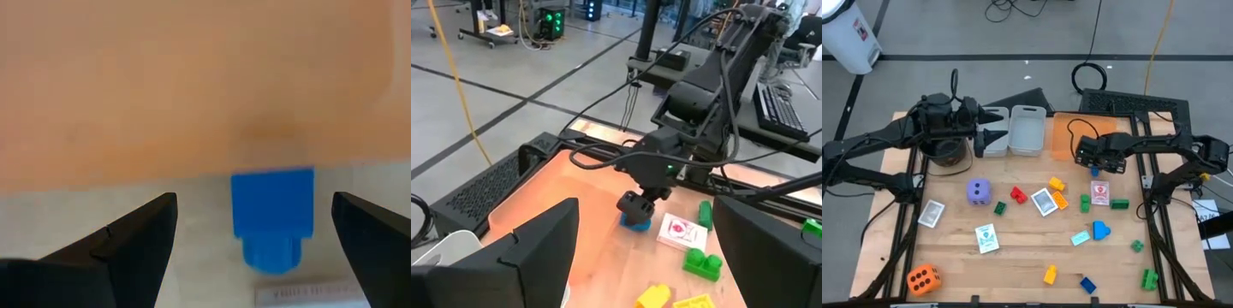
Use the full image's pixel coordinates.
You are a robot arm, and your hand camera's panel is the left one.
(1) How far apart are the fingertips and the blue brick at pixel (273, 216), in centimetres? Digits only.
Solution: 1.3
